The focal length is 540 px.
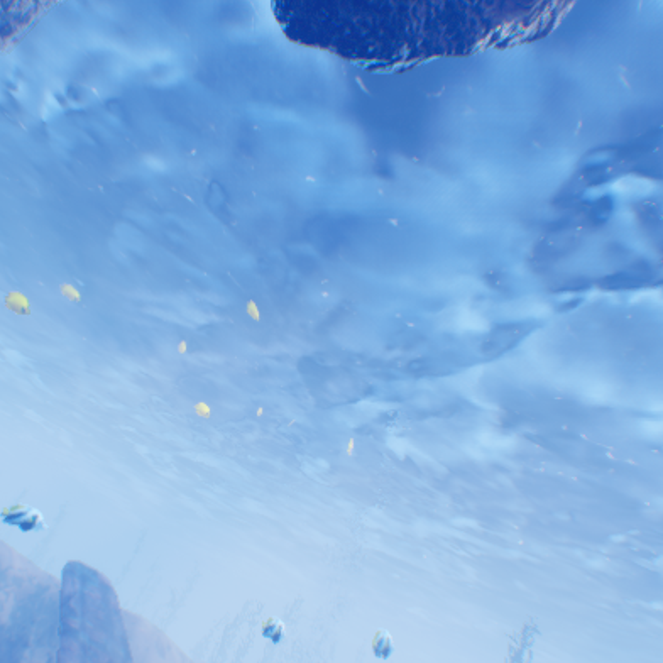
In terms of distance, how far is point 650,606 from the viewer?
2393 cm

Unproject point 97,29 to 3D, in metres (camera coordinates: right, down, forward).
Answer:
(-4.70, -5.88, 11.09)

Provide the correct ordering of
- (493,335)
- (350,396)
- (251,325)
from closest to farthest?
1. (493,335)
2. (251,325)
3. (350,396)

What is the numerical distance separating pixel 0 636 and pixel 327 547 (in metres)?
30.7

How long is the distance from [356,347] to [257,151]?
6644 millimetres

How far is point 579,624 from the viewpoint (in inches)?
1181

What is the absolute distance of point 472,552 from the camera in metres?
27.2

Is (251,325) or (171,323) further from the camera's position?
(171,323)

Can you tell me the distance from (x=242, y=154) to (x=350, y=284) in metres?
4.17

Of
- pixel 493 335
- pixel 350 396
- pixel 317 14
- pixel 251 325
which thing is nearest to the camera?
pixel 317 14

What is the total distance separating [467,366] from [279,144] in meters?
7.61

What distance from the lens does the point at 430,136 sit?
34.4 ft

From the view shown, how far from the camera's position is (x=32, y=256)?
19714 mm

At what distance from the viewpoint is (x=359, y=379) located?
17982 millimetres

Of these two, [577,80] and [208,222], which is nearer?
[577,80]

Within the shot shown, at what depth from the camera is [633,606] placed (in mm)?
24685

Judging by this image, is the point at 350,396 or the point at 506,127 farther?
the point at 350,396

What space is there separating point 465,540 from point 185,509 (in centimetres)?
3340

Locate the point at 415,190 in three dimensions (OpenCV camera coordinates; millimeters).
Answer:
(1526, -2662, 11484)

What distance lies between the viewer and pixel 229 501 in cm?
3995

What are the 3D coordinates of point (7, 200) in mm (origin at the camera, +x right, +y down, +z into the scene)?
(-10714, -4301, 17269)

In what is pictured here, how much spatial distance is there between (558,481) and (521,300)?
8.54 meters

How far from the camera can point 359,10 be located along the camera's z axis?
5865 millimetres
